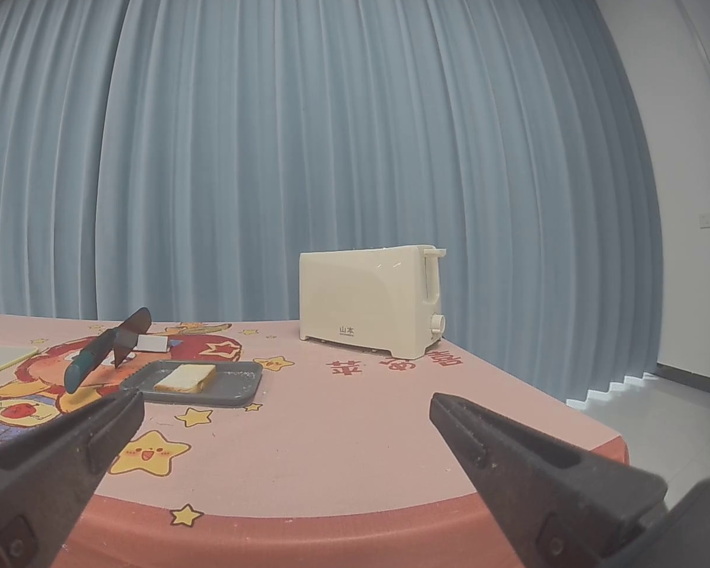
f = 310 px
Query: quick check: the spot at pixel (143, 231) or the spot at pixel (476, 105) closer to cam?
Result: spot at pixel (143, 231)
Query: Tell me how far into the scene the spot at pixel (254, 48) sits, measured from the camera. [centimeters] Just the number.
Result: 109.3
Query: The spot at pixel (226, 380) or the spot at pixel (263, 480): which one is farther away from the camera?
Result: spot at pixel (226, 380)
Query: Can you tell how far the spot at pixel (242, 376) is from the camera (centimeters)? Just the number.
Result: 36.5
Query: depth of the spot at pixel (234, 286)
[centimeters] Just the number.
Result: 115.0
